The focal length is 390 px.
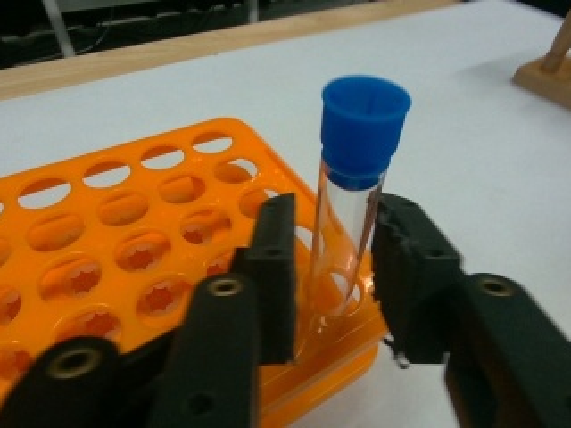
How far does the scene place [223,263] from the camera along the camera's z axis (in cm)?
13.1

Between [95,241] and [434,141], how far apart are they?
0.220m

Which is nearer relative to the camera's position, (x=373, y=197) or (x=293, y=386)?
(x=373, y=197)

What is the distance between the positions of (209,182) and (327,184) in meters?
0.088

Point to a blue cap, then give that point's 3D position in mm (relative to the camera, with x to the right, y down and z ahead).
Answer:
(359, 182), at (14, -6, 70)

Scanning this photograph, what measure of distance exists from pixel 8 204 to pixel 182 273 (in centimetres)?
7.3

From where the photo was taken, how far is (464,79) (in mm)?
330

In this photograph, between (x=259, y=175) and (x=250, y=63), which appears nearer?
(x=259, y=175)

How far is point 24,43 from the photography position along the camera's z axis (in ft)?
5.484

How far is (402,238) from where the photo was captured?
0.263 ft

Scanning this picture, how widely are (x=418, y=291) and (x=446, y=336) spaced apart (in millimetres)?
11

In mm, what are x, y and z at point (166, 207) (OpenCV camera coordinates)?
(-43, -2, 143)

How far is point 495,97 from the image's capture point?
0.310 meters

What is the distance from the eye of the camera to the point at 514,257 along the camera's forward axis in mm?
194

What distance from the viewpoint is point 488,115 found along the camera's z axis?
0.954 feet

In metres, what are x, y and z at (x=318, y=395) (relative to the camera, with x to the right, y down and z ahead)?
(0.011, 0.059, 0.125)

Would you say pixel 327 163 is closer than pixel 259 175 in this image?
Yes

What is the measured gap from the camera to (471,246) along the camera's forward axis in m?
0.198
